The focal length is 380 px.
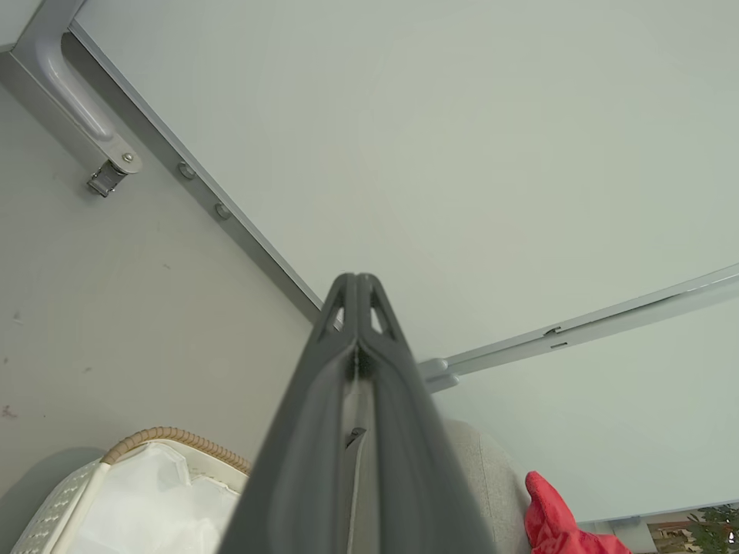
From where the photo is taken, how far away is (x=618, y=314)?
831 millimetres

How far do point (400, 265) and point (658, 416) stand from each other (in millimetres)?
809

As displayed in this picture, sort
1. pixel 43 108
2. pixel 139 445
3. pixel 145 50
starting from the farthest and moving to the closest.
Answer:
pixel 145 50 → pixel 43 108 → pixel 139 445

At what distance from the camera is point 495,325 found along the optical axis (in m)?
0.868

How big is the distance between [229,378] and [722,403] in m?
1.167

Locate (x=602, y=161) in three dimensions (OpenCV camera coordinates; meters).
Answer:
(0.384, -0.190, 0.644)

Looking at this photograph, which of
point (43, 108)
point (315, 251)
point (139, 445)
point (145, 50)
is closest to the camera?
point (139, 445)

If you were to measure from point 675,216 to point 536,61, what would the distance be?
14.83 inches

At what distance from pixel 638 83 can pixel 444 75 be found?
28.1 cm

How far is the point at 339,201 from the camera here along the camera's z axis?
73.3 centimetres

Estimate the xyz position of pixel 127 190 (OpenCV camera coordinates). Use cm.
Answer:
(-38.4, -13.9, 57.7)

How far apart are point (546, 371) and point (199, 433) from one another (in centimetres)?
79.2

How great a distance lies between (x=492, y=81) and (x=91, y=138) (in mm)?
604

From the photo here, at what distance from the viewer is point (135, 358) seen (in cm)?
48.9

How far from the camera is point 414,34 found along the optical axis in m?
0.569

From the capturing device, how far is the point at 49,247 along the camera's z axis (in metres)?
0.444

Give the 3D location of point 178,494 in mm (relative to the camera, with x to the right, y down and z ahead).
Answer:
(-203, 232, 375)

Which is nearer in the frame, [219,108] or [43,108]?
[43,108]

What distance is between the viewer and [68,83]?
49.8 cm

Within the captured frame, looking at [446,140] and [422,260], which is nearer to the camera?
[446,140]

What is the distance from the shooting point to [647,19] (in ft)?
1.709

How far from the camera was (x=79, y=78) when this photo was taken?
1.919ft

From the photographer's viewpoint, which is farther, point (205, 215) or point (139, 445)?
point (205, 215)
